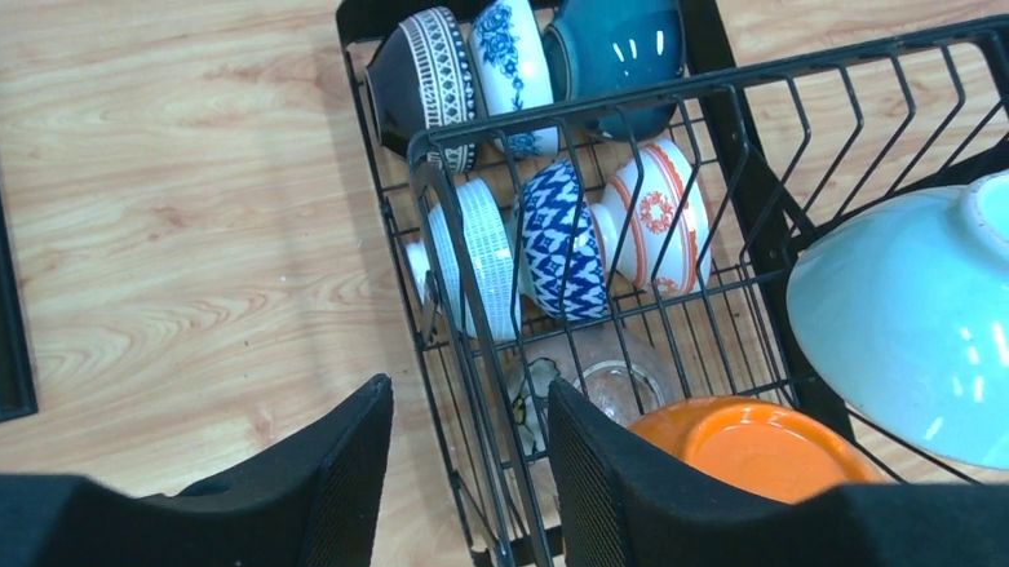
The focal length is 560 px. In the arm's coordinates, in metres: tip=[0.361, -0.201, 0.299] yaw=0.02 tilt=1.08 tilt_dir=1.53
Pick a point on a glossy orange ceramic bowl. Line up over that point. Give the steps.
Glossy orange ceramic bowl: pixel (752, 442)
Where the gripper would land: (433, 413)
Error right in the image ≈ 0.091 m
Error up in the image ≈ -0.015 m
Image right, in the arm's axes = (cos(yaw), sin(yaw)) = (cos(0.02), sin(0.02)) = (1.000, 0.020)
Image up, in the arm's axes = (-sin(yaw), cos(yaw)) = (-0.020, 1.000)
Move = error right × image right + error up × image up = 0.091 × (1.000, 0.020) + (-0.015) × (-0.020, 1.000) = (0.091, -0.013) m
New position = tip + move = (0.361, -0.201) + (0.091, -0.013) = (0.452, -0.214) m
Length of the move = √(0.091² + (-0.013)²) = 0.092 m
Already lined up (within 0.02 m)? 0.092 ≥ 0.02, so no
